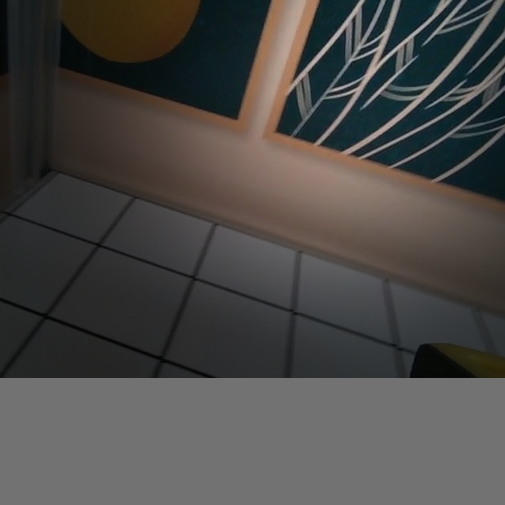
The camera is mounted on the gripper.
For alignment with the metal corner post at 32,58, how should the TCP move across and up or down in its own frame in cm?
To point right at the metal corner post at 32,58, I need to shift 17.6 cm left and 0.6 cm up.
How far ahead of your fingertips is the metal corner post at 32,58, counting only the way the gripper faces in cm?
The approach-axis offset between the TCP and the metal corner post at 32,58 is 41.1 cm.
